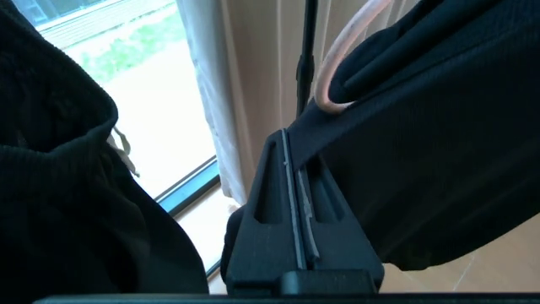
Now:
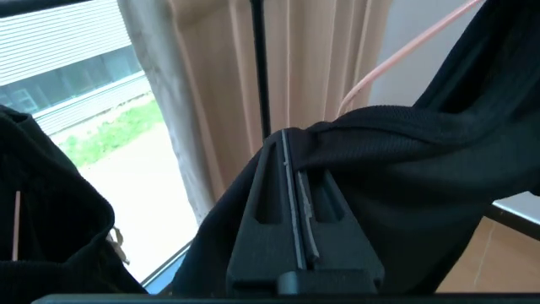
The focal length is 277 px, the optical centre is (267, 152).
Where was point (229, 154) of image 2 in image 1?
[257, 74]
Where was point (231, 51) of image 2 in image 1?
out of view
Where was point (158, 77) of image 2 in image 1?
out of view
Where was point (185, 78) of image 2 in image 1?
out of view
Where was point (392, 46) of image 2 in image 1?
out of view
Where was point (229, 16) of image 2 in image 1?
out of view
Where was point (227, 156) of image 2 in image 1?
[254, 77]
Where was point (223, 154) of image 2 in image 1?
[249, 75]
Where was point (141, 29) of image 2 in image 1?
out of view
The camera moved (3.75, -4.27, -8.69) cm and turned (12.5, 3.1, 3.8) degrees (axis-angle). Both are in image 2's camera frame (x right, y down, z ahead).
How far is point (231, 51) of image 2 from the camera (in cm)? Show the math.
In image 1: out of view, so can't triangulate
Estimated depth ≈ 63.6 cm
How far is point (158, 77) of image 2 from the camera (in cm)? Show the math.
In image 1: out of view, so can't triangulate
Estimated depth ≈ 58.1 cm
